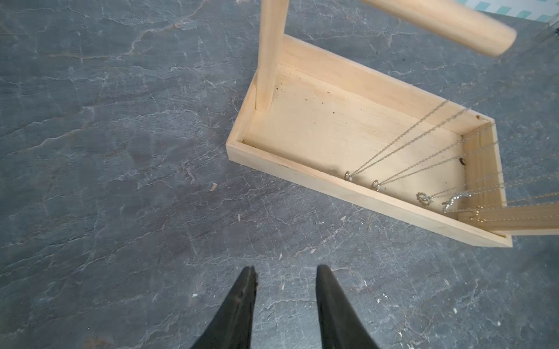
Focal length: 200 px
[request] Is the point at (62, 21) nearer the camera than the bar at pixel (447, 27) is?
A. No
B. Yes
[reply] A. No
[request] Report the depth value at the point at (171, 35).
A. 24.6 centimetres
B. 96.1 centimetres
C. 48.6 centimetres
D. 189.9 centimetres
[reply] A. 24.6 centimetres
[request] What's the camera's distance to the point at (272, 336)?
A. 31.3 centimetres
B. 16.9 centimetres
C. 57.9 centimetres
D. 9.1 centimetres
[reply] B. 16.9 centimetres
[request] The point at (326, 298) is it farther from camera than the point at (371, 229)?
A. No
B. Yes
[reply] A. No
